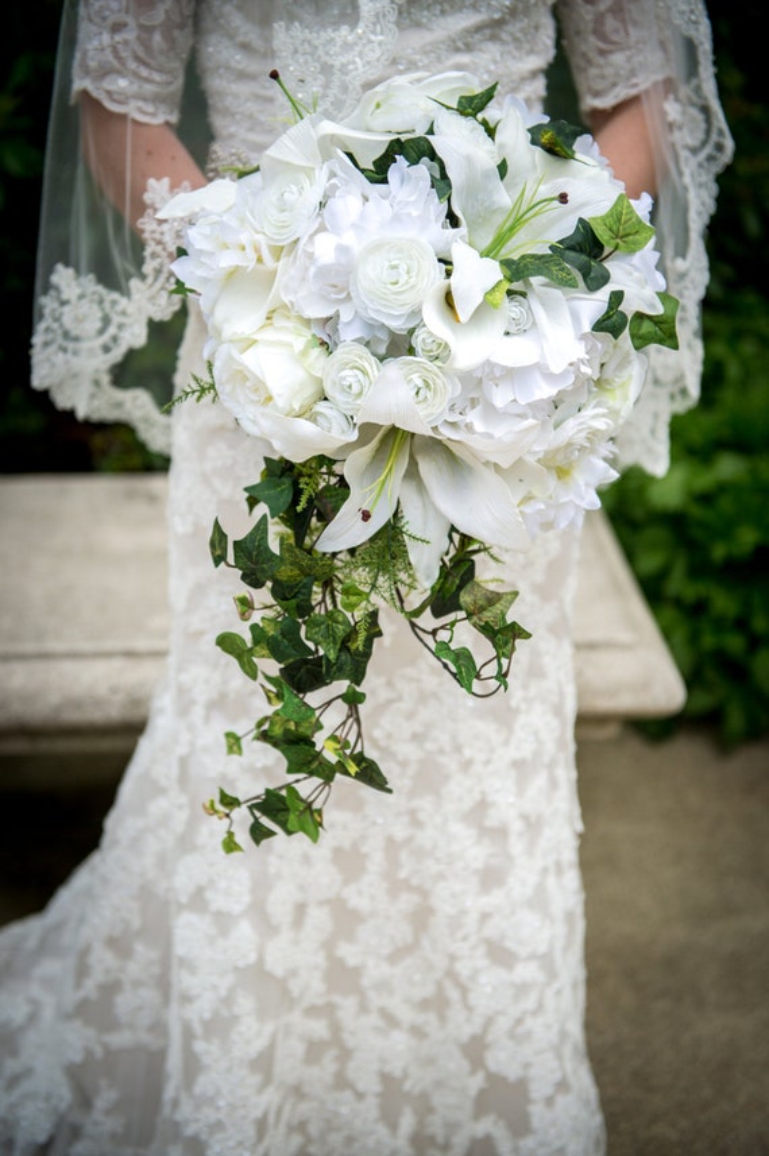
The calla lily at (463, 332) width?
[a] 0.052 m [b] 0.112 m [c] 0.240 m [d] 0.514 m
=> [a]
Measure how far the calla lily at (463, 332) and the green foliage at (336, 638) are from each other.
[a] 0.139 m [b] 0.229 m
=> [b]
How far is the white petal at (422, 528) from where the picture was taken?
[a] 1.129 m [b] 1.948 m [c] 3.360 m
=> [a]
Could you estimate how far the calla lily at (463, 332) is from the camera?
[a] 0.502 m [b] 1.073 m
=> [b]
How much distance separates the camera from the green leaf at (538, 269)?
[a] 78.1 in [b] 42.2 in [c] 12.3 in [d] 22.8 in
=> [b]
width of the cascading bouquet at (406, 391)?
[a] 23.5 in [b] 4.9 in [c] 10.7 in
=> [c]
